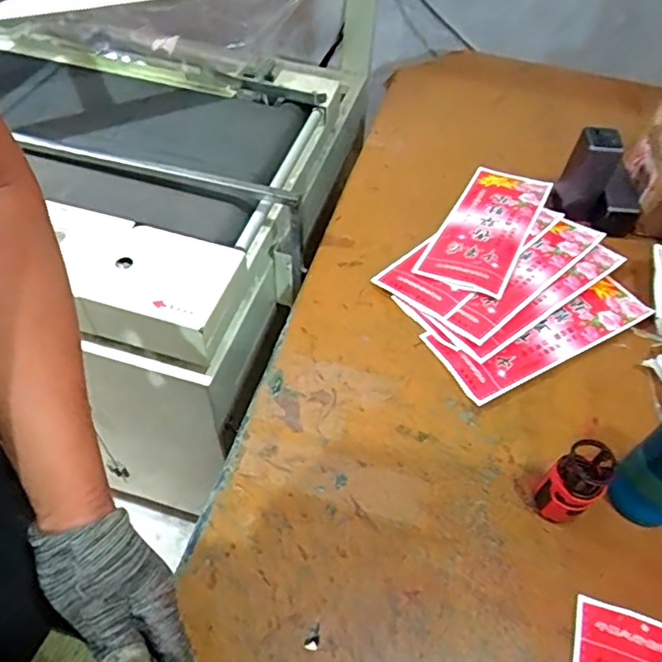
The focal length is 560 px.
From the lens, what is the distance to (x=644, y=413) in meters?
0.63

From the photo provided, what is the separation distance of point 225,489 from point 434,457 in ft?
0.74

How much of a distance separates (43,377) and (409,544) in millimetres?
371

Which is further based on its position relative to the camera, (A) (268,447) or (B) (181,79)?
(B) (181,79)

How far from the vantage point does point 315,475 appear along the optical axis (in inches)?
23.71

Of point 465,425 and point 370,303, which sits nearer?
point 465,425

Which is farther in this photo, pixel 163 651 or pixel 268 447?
pixel 268 447

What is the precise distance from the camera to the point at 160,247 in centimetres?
75.5

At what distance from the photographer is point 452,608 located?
52.1 cm

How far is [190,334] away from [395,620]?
1.249ft

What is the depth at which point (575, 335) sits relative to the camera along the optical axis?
70.4 centimetres

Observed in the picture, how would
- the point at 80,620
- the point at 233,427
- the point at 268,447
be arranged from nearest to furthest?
the point at 80,620 < the point at 268,447 < the point at 233,427

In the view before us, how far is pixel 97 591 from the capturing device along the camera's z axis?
0.36m

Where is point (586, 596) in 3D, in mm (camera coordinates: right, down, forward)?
(240, 249, 529)

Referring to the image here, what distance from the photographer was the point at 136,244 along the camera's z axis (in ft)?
2.47

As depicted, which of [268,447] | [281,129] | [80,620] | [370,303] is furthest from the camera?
[281,129]

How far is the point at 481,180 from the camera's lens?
0.94m

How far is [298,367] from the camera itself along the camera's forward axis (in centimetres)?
69.1

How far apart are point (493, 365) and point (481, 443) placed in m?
0.10

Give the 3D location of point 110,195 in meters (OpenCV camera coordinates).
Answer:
(-0.347, -0.214, 0.887)

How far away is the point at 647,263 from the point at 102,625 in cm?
76.5

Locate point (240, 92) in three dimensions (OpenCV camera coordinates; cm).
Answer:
(-17.1, -45.0, 106.3)

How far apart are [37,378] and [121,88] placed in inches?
34.60
